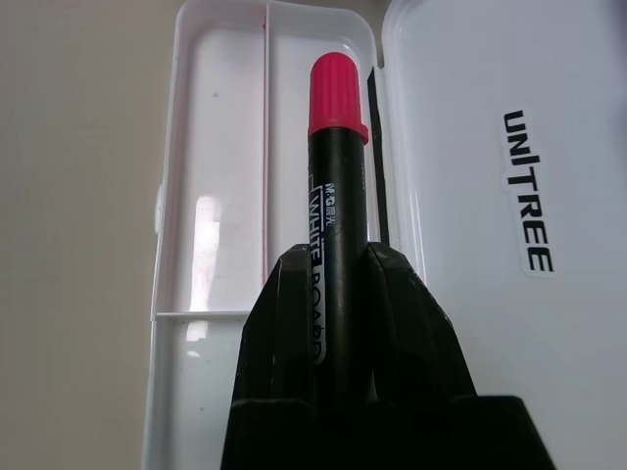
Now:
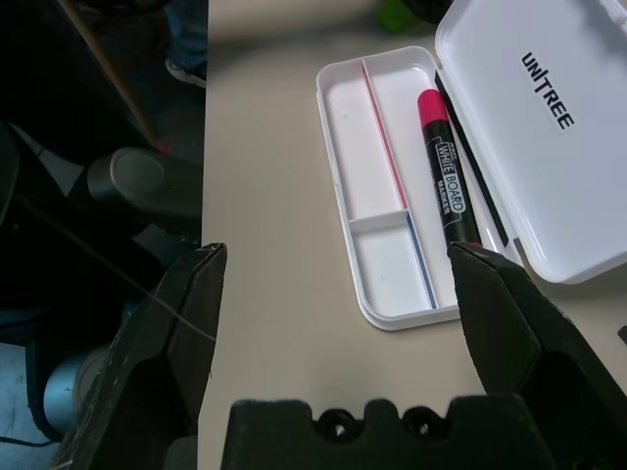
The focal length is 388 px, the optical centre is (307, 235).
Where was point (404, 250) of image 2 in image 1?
hidden
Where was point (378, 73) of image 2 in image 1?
[286, 34]
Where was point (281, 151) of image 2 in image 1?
[88, 128]
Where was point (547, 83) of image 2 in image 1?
[531, 179]
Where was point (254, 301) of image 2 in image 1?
out of view
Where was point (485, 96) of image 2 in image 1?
[431, 144]
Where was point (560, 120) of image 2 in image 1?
[532, 254]
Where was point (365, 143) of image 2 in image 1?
[235, 156]
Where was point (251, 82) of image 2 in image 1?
out of view
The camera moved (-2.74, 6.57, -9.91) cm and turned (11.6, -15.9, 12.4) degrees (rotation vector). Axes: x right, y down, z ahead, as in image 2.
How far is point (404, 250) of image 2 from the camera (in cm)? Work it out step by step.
In image 1: hidden, so can't triangulate
Depth by eye ~ 22.5 cm
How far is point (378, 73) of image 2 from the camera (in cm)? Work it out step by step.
In image 1: (286, 34)
Lens distortion: small
With the camera's turn undone = (286, 34) rotated by (-11.6, 15.9, -12.4) degrees = (360, 121)
Parallax in y = 121 - 73 = 48 px
Pixels from centre = 121 - 235 = -114 px
Depth = (focal length * move down - pixels from centre * move ahead) / parallax = (388 * 6.57 - (-114) * (-9.91)) / 48 = (2549.16 - 1129.74) / 48 = 1419.42 / 48 = 29.6 cm
